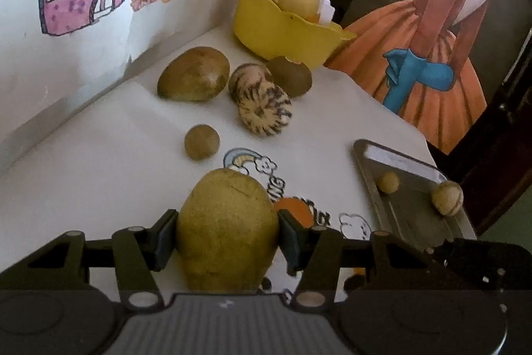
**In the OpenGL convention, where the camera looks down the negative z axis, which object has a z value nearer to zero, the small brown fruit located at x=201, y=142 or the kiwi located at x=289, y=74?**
the small brown fruit

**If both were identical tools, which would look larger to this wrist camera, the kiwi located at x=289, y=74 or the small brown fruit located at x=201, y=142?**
the small brown fruit

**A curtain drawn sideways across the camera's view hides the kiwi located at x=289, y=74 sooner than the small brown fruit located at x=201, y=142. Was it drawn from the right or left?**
right

